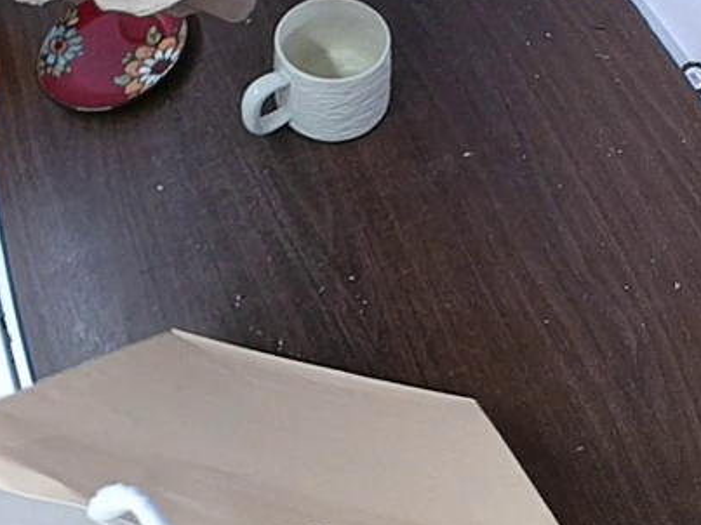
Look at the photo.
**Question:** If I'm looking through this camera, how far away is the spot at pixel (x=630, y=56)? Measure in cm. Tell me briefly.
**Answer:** The distance between the lens and the spot at pixel (x=630, y=56) is 55.2 cm.

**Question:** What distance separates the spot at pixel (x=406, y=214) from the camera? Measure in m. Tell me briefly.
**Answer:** Relative to the camera, the spot at pixel (x=406, y=214) sits at a depth of 0.485 m.

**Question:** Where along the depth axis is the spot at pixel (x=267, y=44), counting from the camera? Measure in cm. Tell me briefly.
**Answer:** The spot at pixel (x=267, y=44) lies at roughly 53.6 cm from the camera.

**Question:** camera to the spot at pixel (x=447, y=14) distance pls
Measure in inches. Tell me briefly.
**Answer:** The spot at pixel (x=447, y=14) lies at roughly 21.9 in from the camera.

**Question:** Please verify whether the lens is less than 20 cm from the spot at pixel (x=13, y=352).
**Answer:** no

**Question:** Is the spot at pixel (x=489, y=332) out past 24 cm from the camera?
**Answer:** yes

